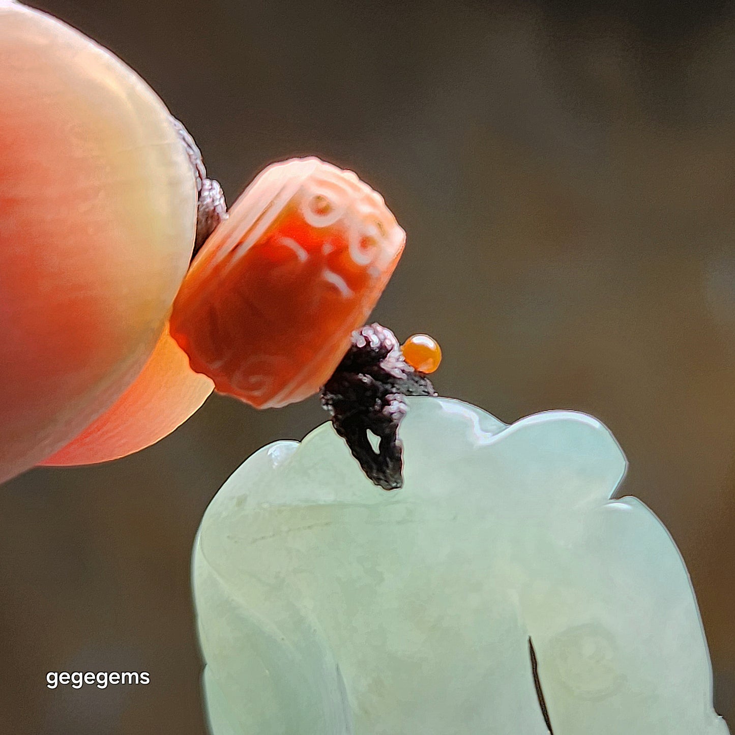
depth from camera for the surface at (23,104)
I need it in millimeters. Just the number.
39
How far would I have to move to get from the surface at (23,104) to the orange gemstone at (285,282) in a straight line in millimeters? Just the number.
11
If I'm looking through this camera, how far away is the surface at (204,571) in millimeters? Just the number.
56
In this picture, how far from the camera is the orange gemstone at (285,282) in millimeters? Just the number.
43
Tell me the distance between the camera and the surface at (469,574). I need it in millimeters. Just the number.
52
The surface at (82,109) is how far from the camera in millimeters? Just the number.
40
